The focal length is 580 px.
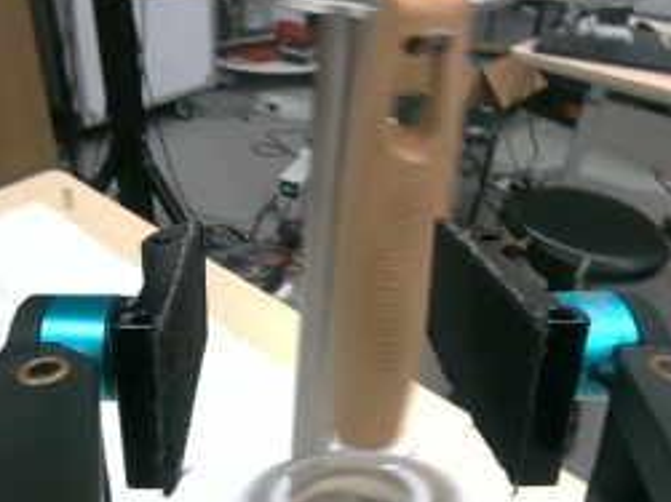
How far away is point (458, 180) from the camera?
1867mm

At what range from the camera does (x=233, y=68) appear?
289.9 cm

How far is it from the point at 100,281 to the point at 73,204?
0.711 ft

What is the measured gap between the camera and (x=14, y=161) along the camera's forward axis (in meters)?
2.000

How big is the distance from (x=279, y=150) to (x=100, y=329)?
2.431m

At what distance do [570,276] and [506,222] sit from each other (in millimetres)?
170

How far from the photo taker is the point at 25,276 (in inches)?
24.60

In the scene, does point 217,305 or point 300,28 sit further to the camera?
point 300,28

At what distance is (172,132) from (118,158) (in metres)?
0.980

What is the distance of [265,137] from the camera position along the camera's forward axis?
254.5 centimetres

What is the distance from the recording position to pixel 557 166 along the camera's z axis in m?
2.502

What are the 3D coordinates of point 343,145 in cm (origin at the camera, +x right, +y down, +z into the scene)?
(0.2, -3.0, 16.9)

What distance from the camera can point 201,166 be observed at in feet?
7.504

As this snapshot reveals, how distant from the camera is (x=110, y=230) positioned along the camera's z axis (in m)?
0.739

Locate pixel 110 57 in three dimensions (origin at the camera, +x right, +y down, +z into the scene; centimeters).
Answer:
(-59.7, -51.7, 147.6)

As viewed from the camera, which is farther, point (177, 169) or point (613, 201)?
point (177, 169)

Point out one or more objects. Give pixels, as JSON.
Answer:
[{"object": "handle", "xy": [394, 220]}]

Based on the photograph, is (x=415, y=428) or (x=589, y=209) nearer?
(x=415, y=428)
